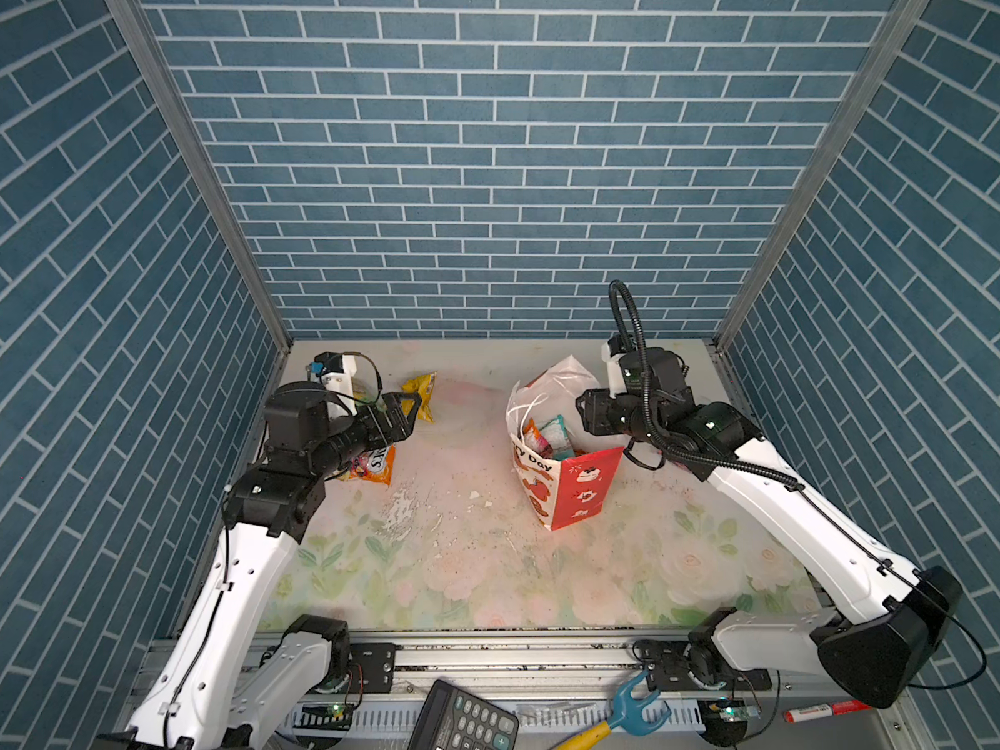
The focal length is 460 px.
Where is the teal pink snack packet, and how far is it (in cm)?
(553, 439), 96.8 cm
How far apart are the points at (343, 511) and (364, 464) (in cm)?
10.0
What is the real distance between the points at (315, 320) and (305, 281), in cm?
12.6
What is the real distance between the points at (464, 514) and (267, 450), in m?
0.498
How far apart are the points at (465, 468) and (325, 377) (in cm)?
46.0
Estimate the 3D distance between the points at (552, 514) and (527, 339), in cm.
56.8
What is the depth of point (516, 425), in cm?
82.0
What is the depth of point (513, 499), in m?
0.949
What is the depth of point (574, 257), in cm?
108.7
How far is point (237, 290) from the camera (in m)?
1.074
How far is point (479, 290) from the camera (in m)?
1.166
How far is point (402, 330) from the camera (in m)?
1.277
